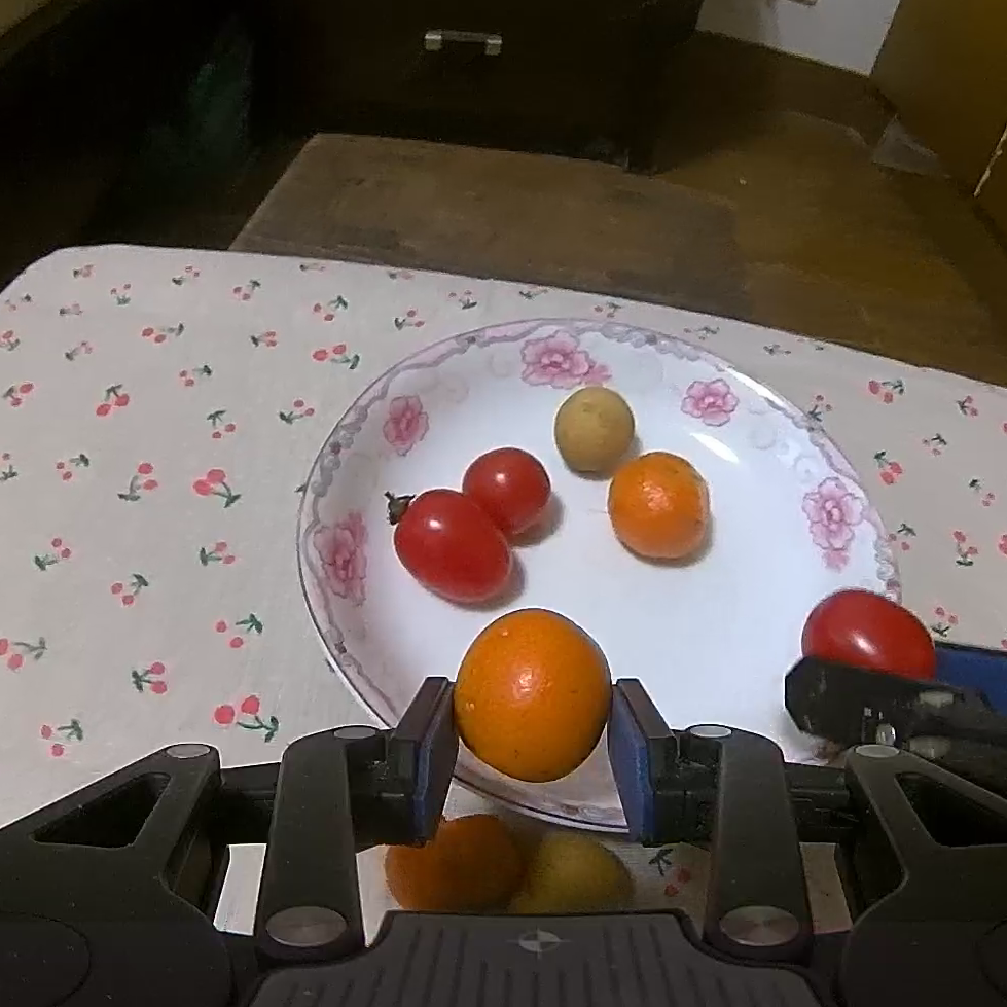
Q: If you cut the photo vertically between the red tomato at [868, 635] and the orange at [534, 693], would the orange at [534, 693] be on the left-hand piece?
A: yes
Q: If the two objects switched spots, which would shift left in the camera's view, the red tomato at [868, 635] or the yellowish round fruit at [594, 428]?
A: the red tomato
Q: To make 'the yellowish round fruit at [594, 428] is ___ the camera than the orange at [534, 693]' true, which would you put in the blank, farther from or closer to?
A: farther from
